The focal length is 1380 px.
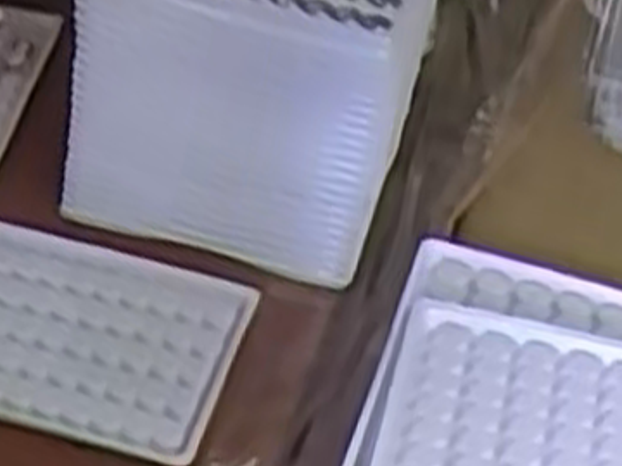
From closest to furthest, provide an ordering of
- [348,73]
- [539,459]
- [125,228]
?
[539,459], [348,73], [125,228]

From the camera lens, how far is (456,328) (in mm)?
491

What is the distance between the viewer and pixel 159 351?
1.761 ft

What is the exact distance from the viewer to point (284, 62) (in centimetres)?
52.7

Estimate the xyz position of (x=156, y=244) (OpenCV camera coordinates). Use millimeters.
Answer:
(-64, 5, 576)

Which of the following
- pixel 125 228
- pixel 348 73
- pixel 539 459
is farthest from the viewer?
pixel 125 228

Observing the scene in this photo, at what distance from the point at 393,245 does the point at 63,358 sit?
0.166 m

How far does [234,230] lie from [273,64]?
7.7 centimetres

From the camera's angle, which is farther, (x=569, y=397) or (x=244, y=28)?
(x=244, y=28)

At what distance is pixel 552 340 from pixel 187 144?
16.9 cm

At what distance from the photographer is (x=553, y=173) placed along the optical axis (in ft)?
1.926

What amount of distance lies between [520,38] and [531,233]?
11.5 cm

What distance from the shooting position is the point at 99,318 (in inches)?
21.53

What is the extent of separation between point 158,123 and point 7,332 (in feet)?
0.334

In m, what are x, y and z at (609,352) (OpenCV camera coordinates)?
(0.106, 0.042, 0.483)

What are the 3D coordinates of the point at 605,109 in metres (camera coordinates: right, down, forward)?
(0.131, -0.055, 0.611)

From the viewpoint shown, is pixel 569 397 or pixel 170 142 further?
pixel 170 142

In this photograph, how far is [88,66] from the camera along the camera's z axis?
553 millimetres

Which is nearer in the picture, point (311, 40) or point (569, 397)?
point (569, 397)

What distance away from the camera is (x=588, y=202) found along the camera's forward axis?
1.917 ft

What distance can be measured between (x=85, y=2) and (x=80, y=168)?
0.234 ft

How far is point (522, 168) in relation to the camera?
0.594 meters

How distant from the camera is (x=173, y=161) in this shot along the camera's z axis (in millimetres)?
563
